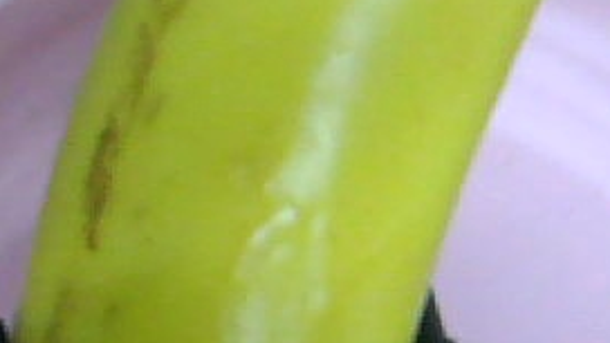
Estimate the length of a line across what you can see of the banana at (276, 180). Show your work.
Physical size ≈ 3.7 cm
Endpoints: (72, 116), (442, 232)
Size in pixels = sqrt((442 - 72)^2 + (232 - 116)^2) = 388 px
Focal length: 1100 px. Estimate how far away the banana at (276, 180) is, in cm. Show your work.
Depth = focal length * physical size / size in pixels = 1100 * 3.7 / 388 = 10.5 cm
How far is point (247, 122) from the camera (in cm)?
9.6
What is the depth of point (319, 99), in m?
0.097
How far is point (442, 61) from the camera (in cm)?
10.2
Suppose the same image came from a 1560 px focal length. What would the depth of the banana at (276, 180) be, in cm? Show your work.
Depth = focal length * physical size / size in pixels = 1560 * 3.7 / 388 = 14.9 cm
